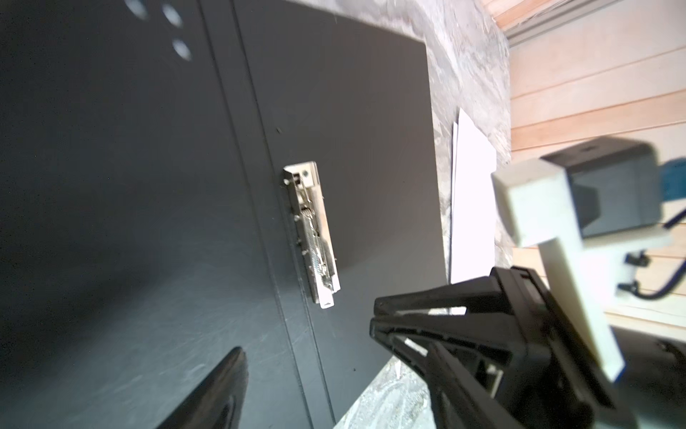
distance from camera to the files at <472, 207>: 17 inches
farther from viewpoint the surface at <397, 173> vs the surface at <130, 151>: the surface at <397, 173>
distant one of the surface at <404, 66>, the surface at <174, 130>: the surface at <404, 66>
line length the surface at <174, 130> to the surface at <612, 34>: 33 inches
